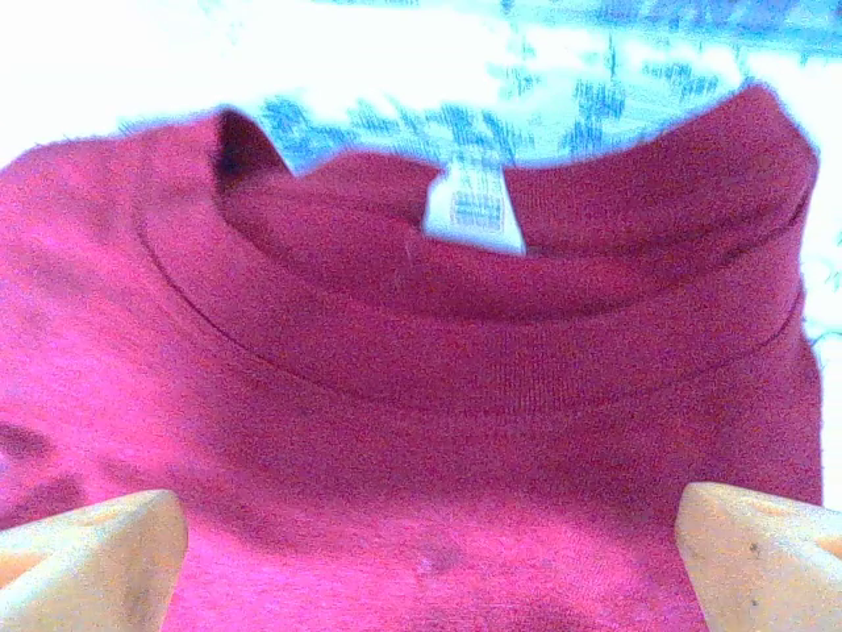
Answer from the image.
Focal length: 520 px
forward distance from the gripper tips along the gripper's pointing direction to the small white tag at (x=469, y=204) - 8.3 centimeters
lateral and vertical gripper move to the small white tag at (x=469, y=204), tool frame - right: 1.3 centimeters; up: 3.7 centimeters
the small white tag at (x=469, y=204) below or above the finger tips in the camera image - above
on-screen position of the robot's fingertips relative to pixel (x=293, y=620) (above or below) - above
